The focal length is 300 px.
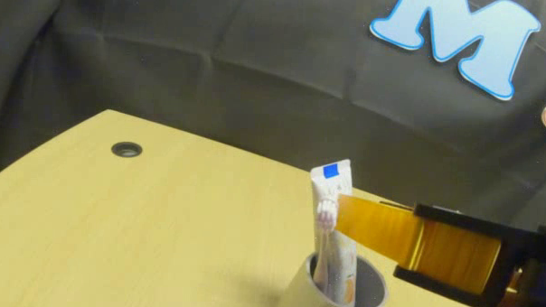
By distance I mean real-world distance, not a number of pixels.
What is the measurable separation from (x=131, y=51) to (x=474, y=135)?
2.740ft

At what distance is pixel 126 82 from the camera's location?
0.633 metres

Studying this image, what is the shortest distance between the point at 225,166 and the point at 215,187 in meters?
0.087

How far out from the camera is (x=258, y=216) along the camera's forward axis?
0.456 meters

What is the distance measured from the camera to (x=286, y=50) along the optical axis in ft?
1.855

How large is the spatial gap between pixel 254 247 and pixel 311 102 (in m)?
0.364

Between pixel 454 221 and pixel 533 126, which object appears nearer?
pixel 454 221

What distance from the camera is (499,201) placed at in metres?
0.556

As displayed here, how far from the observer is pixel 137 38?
23.06 inches

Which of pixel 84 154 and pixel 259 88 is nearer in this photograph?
pixel 84 154

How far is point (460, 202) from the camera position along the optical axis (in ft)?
2.004

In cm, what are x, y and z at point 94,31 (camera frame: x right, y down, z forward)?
(-46.4, -38.6, 58.5)

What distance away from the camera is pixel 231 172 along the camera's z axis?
55.9cm

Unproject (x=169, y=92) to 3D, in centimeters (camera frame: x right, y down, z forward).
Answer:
(-23.9, -16.7, 63.3)

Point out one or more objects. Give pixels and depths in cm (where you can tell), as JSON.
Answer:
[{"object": "toothpaste", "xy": [325, 232]}, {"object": "desk", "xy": [81, 274], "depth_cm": 24.3}]

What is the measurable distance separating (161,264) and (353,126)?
18.89 inches

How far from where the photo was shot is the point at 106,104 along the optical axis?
26.04 inches

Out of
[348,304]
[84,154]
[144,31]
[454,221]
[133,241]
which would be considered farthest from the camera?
[144,31]
